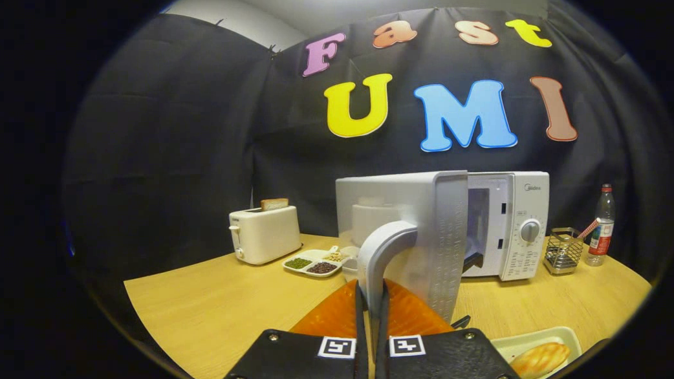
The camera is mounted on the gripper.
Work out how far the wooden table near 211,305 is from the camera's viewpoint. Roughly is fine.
About 30 cm from the camera.
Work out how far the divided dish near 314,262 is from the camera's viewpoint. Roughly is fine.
About 52 cm from the camera.
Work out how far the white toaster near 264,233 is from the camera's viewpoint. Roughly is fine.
About 56 cm from the camera.
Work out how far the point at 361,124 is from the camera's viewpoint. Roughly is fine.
About 79 cm from the camera.
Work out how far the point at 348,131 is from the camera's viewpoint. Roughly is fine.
About 82 cm from the camera.
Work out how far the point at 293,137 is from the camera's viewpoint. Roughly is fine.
About 95 cm from the camera.
